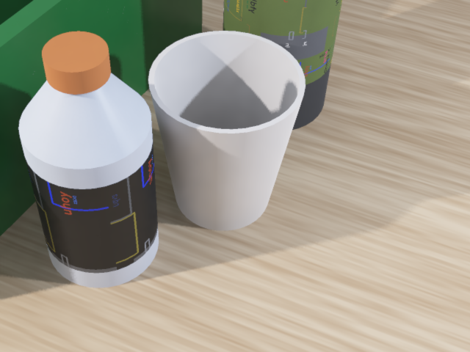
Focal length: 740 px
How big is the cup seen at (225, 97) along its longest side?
11.6 centimetres

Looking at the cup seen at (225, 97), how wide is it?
7.7 centimetres

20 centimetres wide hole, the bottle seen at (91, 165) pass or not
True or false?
true

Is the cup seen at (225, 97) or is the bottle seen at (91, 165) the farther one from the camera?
the cup

